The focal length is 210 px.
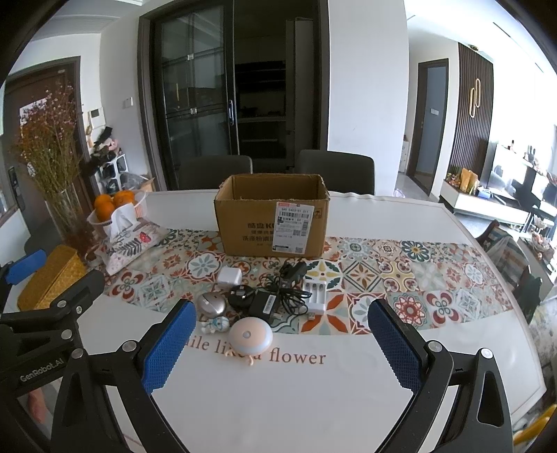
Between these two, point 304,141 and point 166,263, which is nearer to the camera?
point 166,263

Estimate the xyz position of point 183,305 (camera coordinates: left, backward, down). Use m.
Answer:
(0.051, -0.100, 0.034)

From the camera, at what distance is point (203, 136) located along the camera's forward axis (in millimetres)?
1614

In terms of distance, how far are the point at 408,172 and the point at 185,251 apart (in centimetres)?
397.8

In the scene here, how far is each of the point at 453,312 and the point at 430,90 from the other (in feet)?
13.331

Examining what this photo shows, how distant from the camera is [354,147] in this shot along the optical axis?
1.454 metres

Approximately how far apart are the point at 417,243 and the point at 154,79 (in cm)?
220.6

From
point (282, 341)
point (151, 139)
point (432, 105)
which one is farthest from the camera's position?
point (432, 105)

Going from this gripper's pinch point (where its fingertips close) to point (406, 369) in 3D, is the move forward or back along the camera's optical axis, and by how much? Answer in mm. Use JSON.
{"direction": "back", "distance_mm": 65}

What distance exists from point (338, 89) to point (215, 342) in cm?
159.5

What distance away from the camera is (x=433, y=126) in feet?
8.870

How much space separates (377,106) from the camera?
1232mm

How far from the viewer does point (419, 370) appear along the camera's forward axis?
0.056 metres

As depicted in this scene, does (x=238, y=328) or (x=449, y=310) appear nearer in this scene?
(x=238, y=328)

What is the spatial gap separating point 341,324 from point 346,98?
58.71 inches

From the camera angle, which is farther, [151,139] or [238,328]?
[151,139]

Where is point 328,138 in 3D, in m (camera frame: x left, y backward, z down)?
(-0.348, -1.435, -0.748)

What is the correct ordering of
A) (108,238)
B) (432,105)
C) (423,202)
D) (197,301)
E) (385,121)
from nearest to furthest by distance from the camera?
1. (197,301)
2. (108,238)
3. (423,202)
4. (385,121)
5. (432,105)

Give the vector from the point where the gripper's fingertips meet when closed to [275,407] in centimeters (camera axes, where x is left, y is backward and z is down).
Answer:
(1.1, -11.6, 20.9)

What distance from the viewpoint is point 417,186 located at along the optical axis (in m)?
2.933

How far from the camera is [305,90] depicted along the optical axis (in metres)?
1.408

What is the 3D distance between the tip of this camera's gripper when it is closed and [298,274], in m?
0.309

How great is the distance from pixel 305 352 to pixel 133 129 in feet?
7.139

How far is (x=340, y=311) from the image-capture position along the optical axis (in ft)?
1.259

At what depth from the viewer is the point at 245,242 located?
19.02 inches

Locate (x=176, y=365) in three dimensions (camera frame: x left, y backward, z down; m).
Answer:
(0.179, -0.289, 0.214)

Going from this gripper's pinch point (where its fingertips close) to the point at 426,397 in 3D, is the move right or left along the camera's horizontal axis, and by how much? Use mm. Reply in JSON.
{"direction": "right", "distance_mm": 44}
